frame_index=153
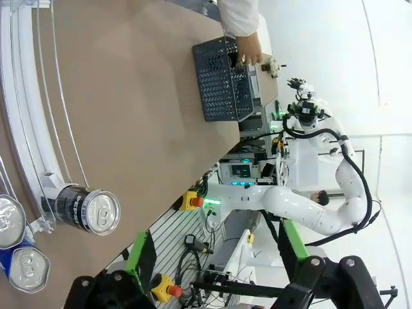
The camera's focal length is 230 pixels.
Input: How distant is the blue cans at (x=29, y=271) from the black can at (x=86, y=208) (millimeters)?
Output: around 100 mm
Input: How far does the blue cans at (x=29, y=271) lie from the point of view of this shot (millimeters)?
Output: around 163 mm
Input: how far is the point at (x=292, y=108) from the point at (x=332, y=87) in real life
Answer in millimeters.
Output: around 3524 mm
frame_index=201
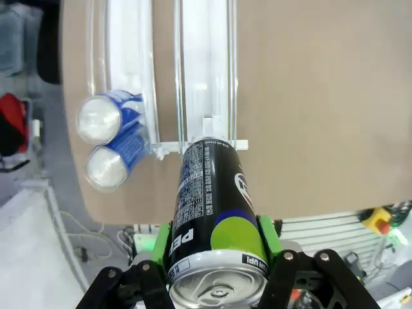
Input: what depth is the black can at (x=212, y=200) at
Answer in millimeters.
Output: around 132 mm
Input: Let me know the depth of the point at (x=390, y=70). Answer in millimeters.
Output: around 333 mm
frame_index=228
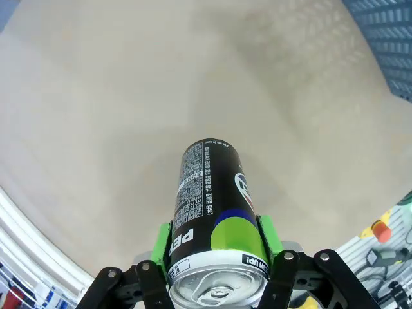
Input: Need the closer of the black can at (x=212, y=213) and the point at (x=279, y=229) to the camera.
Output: the black can at (x=212, y=213)
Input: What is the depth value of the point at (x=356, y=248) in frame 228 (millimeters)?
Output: around 515 mm
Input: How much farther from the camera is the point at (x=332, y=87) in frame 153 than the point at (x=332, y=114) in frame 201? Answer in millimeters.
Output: 3282 mm
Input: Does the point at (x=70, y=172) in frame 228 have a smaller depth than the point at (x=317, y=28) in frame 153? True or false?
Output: true
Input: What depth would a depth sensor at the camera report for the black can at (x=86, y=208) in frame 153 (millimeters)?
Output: around 237 mm
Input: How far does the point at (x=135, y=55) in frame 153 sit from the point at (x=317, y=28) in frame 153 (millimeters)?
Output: around 4172 mm
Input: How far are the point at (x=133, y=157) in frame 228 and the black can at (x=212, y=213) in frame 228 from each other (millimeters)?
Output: around 178 mm
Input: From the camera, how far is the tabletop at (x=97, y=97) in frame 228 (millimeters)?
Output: around 237 mm
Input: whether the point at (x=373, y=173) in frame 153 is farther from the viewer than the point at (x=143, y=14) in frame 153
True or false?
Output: true
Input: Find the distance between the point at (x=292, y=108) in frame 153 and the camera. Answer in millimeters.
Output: around 906 mm
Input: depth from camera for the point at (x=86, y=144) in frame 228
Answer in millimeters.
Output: around 261 mm
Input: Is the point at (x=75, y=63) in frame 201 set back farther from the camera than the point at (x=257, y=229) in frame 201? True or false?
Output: true
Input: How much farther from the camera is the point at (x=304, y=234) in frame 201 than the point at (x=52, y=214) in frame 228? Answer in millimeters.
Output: 332 mm
